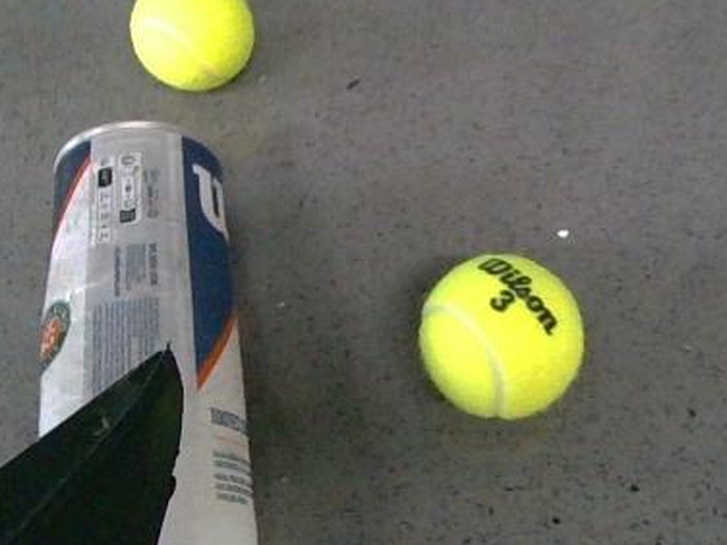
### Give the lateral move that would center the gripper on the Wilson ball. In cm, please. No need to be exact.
For the fingers to line up with the Wilson ball, the hand should shift 2cm right.

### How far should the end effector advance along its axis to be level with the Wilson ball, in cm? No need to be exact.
Projected onto the approach axis, the distance from the fingertips to the Wilson ball comes to 16cm.

